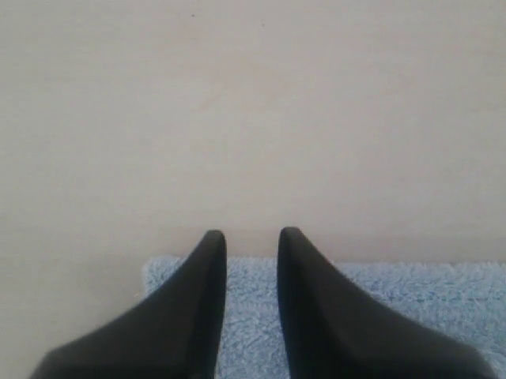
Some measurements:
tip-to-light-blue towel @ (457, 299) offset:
Right 3.3 inches, down 1.4 inches, forward 1.3 inches.
